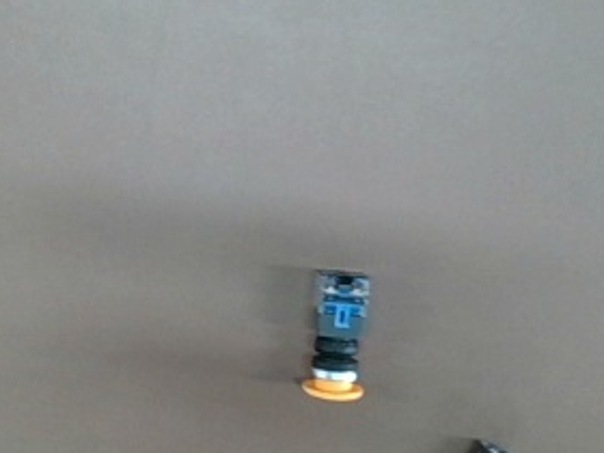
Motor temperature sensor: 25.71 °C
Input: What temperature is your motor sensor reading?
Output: My motor temperature sensor reads 25.71 °C.
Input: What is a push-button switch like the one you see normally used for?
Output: Controlling a machine or circuit.
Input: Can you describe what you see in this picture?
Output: A push-button switch lies on its side on a plain greyish-brown surface, with a bit of a dark object showing at the bottom edge.
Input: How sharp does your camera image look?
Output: Slightly blurry and low resolution.
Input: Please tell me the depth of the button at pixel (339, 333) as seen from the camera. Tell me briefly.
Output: 52.8 centimetres.
